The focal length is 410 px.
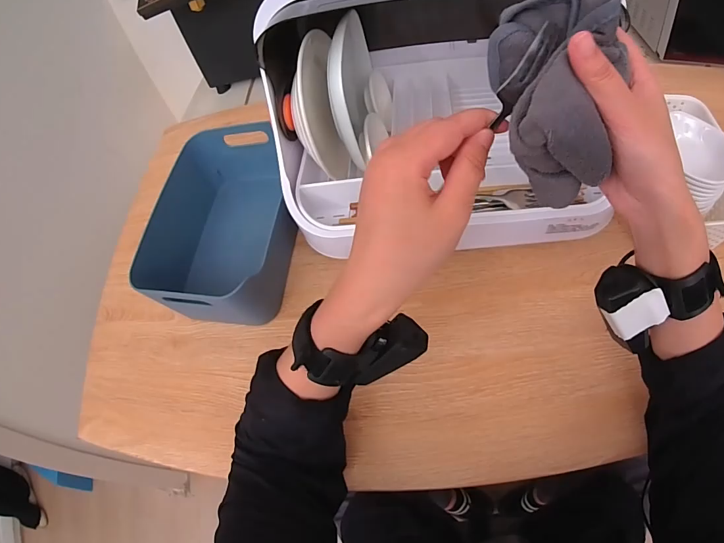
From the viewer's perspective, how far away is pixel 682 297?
202 mm

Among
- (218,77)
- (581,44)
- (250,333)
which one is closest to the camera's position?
(581,44)

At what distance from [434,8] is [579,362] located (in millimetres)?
531

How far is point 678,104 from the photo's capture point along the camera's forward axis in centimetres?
35.9

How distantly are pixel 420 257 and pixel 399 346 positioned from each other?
0.085m

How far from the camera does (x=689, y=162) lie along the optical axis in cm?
31.2

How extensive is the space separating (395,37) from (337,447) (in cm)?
54.7

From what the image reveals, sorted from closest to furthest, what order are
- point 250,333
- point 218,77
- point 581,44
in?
point 581,44 → point 250,333 → point 218,77

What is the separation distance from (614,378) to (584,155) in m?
0.259

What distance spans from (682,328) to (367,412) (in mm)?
294

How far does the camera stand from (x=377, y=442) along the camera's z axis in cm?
36.8

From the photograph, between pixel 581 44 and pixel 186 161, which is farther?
pixel 186 161

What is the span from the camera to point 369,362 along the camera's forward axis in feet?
0.963

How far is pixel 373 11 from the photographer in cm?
51.1

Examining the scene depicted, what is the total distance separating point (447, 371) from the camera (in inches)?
15.17

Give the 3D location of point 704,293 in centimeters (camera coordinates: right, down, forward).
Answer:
(22.3, 2.2, 19.5)

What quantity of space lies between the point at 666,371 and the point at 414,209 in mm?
249

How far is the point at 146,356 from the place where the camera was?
482 millimetres

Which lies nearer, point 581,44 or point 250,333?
point 581,44

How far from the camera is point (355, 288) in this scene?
9.29 inches

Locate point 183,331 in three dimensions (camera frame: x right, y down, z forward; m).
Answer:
(-0.233, 0.081, 0.484)

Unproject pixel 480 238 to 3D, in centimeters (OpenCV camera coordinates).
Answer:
(12.3, -3.4, 40.7)
